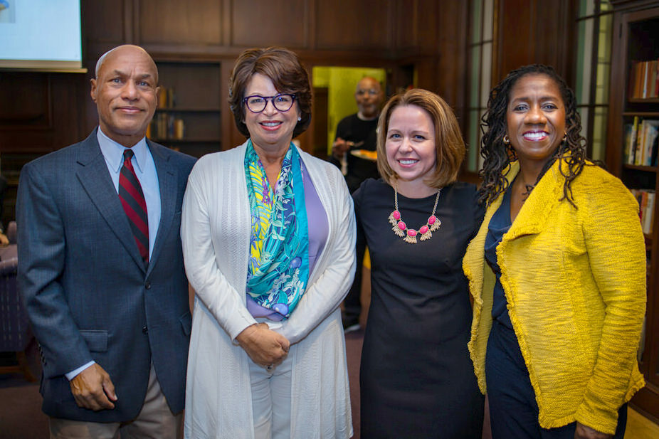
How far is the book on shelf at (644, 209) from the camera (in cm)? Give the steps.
Edge pixels: (637, 189), (650, 234)
Physical size ≈ 26.9 cm
Size in the image = √((650 - 637)² + (234 - 189)²) = 47 px
Focal length ≈ 590 px
Depth = focal length × physical size / size in the image = 590 × 26.9 / 47 = 337.7 cm
